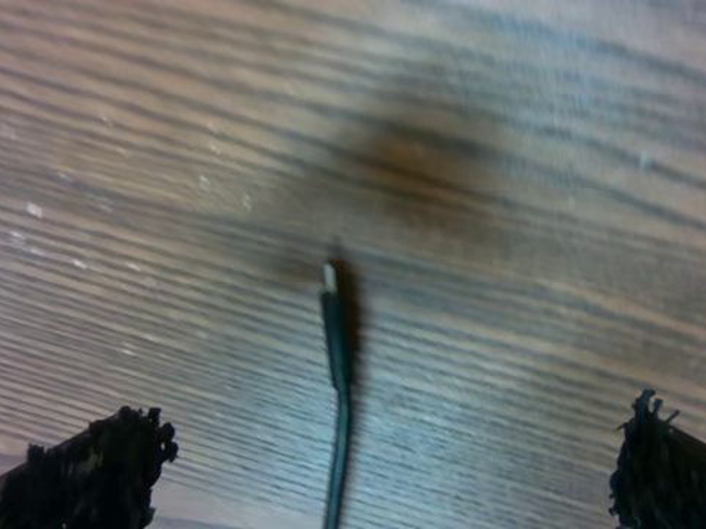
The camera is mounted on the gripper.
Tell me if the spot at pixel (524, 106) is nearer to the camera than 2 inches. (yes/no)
no
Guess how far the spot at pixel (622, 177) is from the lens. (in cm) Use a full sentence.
The spot at pixel (622, 177) sits 11.5 centimetres from the camera.
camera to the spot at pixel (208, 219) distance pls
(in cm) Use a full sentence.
The camera is separated from the spot at pixel (208, 219) by 13.8 centimetres.
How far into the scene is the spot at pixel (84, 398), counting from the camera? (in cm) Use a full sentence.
The distance between the lens and the spot at pixel (84, 398) is 16.0 centimetres.
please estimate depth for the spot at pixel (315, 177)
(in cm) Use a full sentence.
The spot at pixel (315, 177) appears at a camera distance of 13.0 centimetres.
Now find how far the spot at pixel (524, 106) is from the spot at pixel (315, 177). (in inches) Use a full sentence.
The vector from the spot at pixel (315, 177) to the spot at pixel (524, 106) has a length of 2.2 inches.
